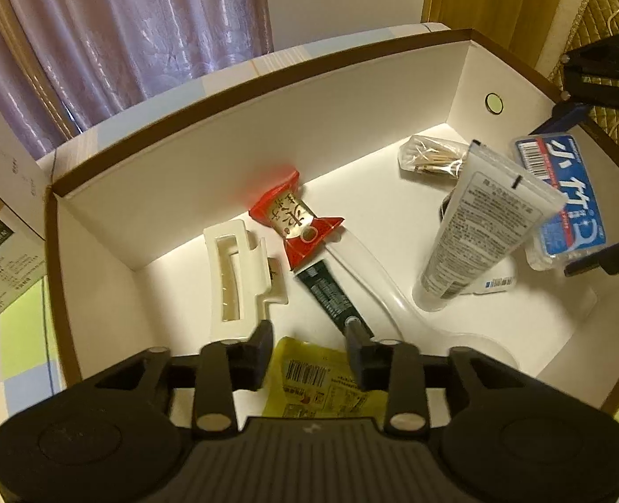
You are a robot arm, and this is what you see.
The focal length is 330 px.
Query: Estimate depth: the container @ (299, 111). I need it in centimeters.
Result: The camera is 20.5 centimeters from the container @ (299, 111).
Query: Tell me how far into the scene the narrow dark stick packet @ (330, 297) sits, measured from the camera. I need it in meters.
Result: That's 0.224 meters.
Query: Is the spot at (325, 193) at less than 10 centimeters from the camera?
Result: no
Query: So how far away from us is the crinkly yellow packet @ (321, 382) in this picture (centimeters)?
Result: It's about 19.4 centimeters away.
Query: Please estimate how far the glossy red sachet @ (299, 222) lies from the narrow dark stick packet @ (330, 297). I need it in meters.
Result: Approximately 0.056 meters.
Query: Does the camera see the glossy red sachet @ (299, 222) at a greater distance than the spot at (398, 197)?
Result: no
